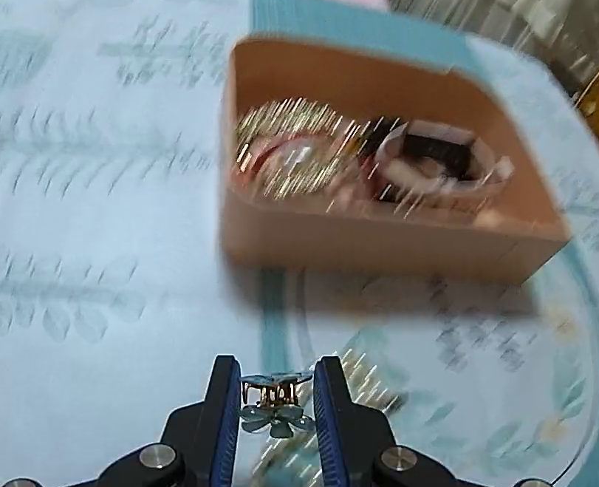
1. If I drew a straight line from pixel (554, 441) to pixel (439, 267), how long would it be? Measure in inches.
About 4.4 inches apart.
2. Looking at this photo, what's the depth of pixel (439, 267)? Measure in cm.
Maybe 22.1 centimeters.
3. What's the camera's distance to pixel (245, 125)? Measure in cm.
It's about 24.5 centimeters away.
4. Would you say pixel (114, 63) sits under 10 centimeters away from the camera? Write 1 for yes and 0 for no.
0
